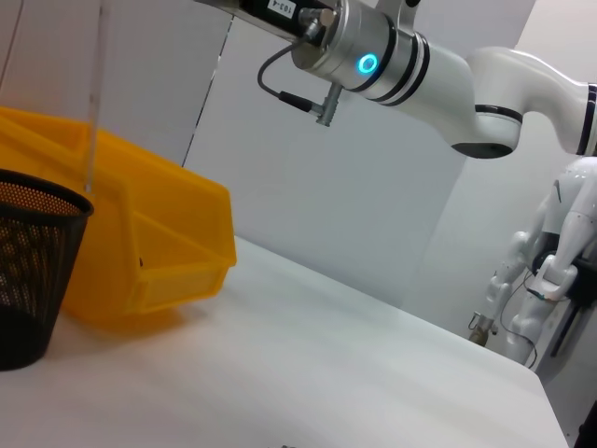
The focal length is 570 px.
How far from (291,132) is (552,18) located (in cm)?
184.9

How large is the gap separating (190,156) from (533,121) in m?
1.843

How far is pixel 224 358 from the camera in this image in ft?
1.545

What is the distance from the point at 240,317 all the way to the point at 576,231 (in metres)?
1.520

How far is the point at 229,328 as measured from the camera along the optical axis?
53.6 cm

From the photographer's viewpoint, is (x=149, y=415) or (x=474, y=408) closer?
(x=149, y=415)

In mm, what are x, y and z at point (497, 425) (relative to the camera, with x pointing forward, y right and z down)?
(551, 198, 191)

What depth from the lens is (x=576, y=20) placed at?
2.214 m

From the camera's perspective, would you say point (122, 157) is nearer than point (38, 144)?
No

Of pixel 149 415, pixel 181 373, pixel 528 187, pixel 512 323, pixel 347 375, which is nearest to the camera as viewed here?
pixel 149 415

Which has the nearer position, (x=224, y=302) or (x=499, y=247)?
(x=224, y=302)

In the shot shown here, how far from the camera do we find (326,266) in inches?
33.99

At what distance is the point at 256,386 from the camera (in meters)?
0.445

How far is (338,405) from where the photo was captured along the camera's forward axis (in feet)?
1.528

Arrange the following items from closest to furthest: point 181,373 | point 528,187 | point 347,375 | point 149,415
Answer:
1. point 149,415
2. point 181,373
3. point 347,375
4. point 528,187

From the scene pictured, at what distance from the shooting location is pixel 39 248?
1.105 feet

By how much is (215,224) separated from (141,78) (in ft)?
0.862

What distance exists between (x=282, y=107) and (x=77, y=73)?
1.090 ft

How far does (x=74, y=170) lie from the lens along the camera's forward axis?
16.73 inches

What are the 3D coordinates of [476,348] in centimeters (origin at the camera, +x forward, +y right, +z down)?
(77.1, 24.8, 16.5)

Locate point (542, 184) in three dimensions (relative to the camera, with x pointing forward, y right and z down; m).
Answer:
(2.318, 1.013, -0.170)

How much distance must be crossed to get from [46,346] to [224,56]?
0.581 m

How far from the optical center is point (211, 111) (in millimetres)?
866
